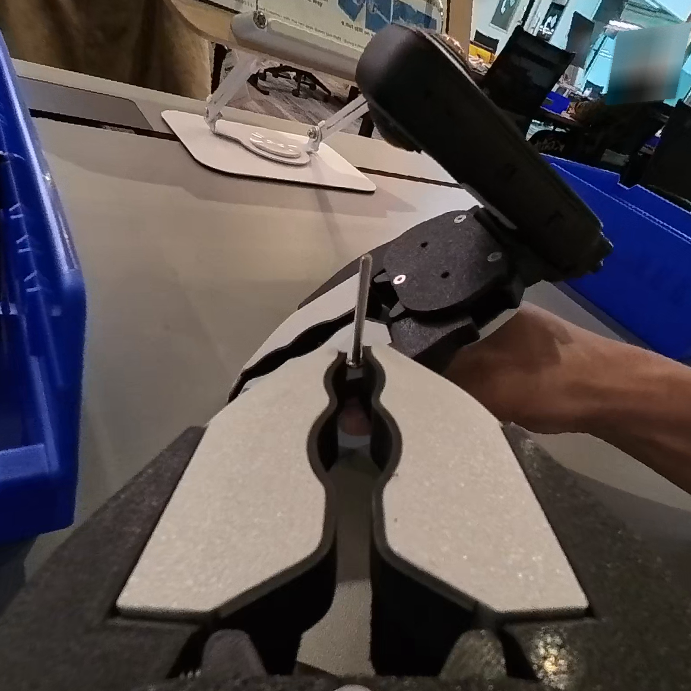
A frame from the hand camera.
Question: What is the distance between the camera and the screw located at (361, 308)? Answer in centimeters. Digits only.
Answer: 15.3

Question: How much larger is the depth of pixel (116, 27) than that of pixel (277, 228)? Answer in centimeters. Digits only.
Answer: 107.1

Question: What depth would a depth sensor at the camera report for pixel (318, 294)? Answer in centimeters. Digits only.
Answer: 25.0

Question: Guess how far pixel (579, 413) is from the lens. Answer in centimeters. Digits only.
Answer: 23.3

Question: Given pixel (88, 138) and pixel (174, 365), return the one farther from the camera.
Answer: pixel (88, 138)

